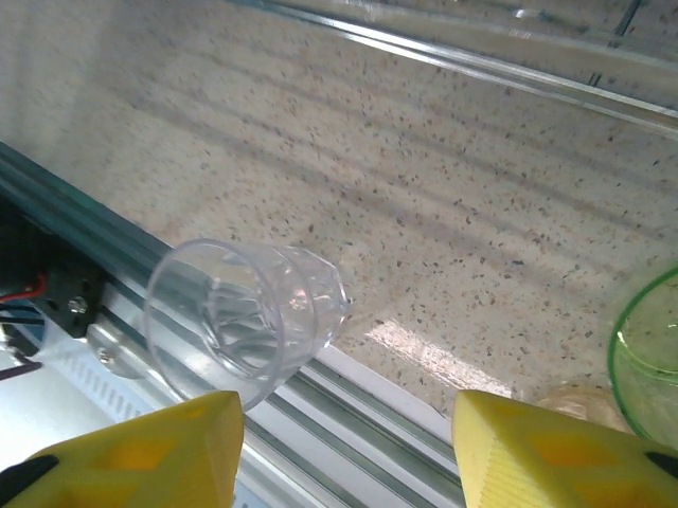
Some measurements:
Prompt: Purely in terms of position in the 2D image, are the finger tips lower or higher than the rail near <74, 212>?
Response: lower

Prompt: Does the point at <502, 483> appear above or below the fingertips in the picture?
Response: below

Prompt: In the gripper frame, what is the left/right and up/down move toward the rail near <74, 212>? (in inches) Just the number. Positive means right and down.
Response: -9.5, 2.1

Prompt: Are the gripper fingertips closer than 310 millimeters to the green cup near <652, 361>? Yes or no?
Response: yes

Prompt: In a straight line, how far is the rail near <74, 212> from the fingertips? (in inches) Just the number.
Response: 14.7

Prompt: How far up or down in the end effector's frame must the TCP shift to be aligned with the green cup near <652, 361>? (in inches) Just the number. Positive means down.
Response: 2.2

